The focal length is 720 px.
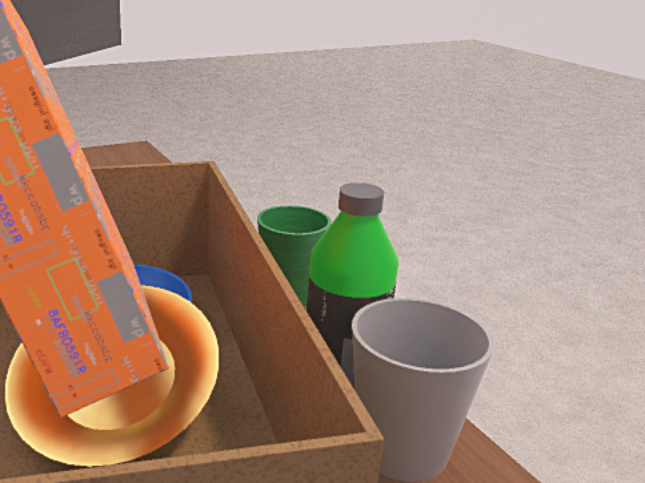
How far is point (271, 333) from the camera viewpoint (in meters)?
0.493

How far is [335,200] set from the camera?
2.833 meters

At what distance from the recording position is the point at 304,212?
2.268ft

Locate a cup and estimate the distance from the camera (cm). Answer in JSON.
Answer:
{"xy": [412, 394], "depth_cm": 44.1}

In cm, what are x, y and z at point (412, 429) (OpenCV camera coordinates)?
(5.5, 11.7, 45.6)

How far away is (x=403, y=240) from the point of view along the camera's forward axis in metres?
2.536

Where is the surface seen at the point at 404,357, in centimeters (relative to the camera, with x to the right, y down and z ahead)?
(5.7, 8.2, 51.9)

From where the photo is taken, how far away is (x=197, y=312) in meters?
0.530

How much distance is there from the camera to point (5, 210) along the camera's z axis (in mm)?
299

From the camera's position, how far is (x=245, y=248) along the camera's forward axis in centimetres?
54.8

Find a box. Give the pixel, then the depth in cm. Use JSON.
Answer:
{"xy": [13, 173], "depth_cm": 29.8}

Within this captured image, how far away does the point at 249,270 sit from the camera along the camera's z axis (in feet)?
1.773
